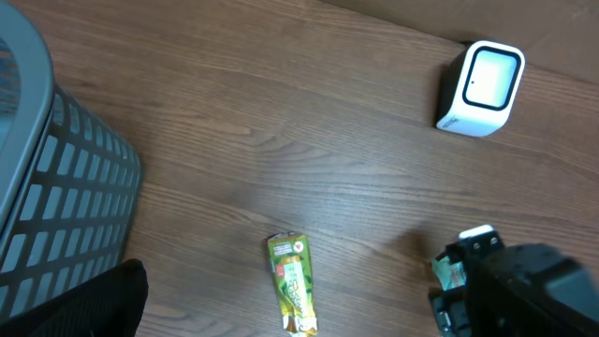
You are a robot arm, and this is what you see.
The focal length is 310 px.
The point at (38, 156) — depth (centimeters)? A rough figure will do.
In camera coordinates, the point at (38, 156) has a depth of 20 cm.
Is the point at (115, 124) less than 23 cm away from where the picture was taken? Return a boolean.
false
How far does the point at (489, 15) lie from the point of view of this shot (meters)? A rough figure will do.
Relative to the camera, the point at (489, 15) sits at a depth of 0.46 m.
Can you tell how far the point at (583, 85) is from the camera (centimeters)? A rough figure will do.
The range from the camera to the point at (583, 85) is 54 cm.
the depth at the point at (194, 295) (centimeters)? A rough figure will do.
The camera is separated from the point at (194, 295) by 43 cm.
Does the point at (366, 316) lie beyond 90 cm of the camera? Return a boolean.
false
